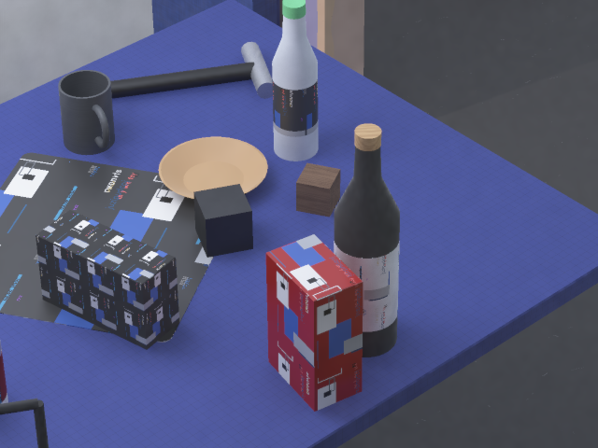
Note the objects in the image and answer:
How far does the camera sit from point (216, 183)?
2.704 m

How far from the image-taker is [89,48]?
324.5 cm

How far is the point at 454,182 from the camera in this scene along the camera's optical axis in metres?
2.710

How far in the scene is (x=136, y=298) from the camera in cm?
240.1

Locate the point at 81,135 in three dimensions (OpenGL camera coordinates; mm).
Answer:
(-292, 119, -2749)

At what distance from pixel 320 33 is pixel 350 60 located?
110 mm

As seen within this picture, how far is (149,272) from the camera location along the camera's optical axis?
2.400 meters

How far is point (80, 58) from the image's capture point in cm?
324.3

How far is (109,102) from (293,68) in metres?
0.263

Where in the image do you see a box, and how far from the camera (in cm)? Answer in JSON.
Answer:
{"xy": [108, 279], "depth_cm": 241.6}

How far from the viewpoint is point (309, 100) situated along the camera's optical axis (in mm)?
2700

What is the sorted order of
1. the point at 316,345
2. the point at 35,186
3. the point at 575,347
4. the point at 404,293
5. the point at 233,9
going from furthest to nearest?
1. the point at 575,347
2. the point at 233,9
3. the point at 35,186
4. the point at 404,293
5. the point at 316,345

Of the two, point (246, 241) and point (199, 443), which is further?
point (246, 241)

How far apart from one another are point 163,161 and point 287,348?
452mm

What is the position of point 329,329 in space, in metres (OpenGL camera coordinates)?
(0.034, -0.119, -2.294)

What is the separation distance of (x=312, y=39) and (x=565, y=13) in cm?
80.8

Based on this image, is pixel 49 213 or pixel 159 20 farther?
pixel 159 20

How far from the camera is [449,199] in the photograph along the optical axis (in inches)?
105.52
